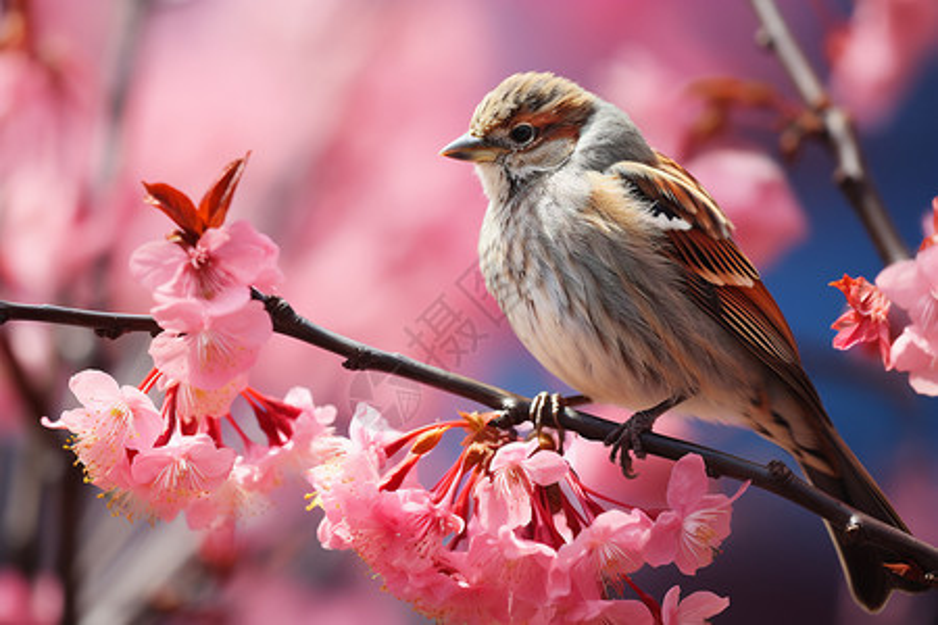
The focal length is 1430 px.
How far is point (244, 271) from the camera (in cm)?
25.0
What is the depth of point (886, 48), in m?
0.423
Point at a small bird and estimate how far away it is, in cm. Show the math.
Position in the image: (647, 290)
Edges: (480, 107), (905, 582)
Apparent size = sqrt((905 - 480)^2 + (582 - 107)^2) = 637 px
True size: about 14.5 cm
Depth = focal length * true size / apparent size = 1430 * 14.5 / 637 = 32.6 cm
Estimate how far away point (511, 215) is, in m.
0.329
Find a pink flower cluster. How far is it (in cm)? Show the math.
Position in the image: (194, 380)
Edges: (178, 513), (232, 163)
Apparent size = sqrt((232 - 178)^2 + (513 - 163)^2) = 354 px
True size: about 6.5 cm
Depth = focal length * true size / apparent size = 1430 * 6.5 / 354 = 26.3 cm
